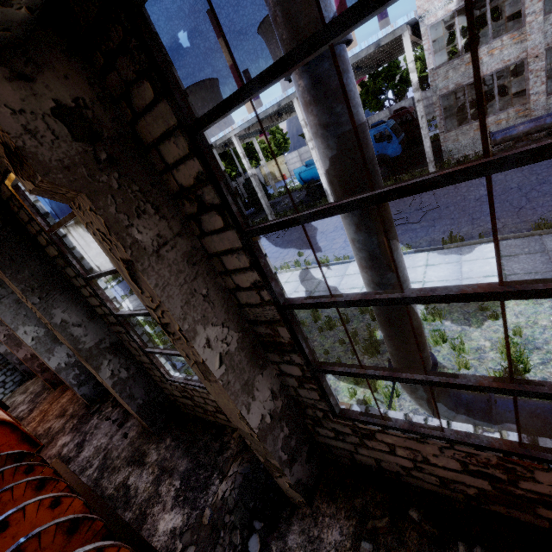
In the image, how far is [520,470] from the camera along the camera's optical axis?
291 cm

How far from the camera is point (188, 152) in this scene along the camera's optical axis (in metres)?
2.61

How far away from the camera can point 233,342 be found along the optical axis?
3.51 m

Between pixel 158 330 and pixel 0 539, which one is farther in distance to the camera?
pixel 158 330

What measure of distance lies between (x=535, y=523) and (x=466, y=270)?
6.60 m

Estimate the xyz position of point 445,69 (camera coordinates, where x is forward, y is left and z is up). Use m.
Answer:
(15.52, -9.53, 11.62)

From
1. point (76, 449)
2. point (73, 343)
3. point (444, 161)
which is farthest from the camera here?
point (444, 161)

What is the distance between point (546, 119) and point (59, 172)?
19776mm

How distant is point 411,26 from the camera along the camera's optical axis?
15539 millimetres

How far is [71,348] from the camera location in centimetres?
600

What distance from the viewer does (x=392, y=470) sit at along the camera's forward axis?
4.12 m

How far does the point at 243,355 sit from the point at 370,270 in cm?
199

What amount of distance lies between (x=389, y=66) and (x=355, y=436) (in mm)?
48196

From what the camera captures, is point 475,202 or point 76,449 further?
point 475,202

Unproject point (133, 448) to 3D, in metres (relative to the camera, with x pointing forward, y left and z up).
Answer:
(7.15, 3.70, -4.46)

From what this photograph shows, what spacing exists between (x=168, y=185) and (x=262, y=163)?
1433 inches

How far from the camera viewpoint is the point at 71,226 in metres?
32.8

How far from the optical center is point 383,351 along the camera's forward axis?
7105 millimetres

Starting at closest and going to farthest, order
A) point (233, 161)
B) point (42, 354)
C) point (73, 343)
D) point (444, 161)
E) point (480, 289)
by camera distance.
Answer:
point (480, 289) < point (73, 343) < point (42, 354) < point (444, 161) < point (233, 161)

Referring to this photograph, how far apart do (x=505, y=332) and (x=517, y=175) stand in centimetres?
1028

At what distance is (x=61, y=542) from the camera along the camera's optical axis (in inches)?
159

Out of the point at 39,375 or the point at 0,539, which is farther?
the point at 39,375

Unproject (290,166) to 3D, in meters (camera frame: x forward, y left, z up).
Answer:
(49.66, -2.56, 19.63)
